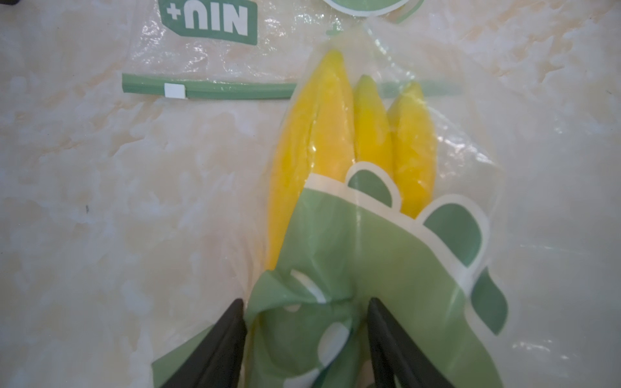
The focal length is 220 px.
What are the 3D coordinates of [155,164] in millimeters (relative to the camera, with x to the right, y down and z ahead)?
(-115, -17, 164)

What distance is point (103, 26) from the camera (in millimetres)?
182

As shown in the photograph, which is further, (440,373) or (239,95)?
(239,95)

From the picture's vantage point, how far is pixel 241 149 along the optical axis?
167 millimetres

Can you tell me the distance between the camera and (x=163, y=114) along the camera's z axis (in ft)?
0.558

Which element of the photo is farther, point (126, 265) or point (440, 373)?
point (126, 265)

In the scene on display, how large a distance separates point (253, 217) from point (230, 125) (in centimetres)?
6.9

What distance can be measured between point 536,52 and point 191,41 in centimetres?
29.1

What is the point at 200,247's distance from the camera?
155 millimetres

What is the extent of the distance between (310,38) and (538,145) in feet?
0.653

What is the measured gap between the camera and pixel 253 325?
0.082 m

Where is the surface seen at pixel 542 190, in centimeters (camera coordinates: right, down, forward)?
(17.8, 0.1, 16.4)

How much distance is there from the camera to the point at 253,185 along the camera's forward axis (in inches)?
6.39

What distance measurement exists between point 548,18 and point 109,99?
0.375 metres

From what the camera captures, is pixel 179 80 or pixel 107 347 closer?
pixel 107 347

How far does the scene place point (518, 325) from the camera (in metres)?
0.146

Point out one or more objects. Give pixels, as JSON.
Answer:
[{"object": "zip-top bag", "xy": [370, 261]}]

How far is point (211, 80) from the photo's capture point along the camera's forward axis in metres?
0.175
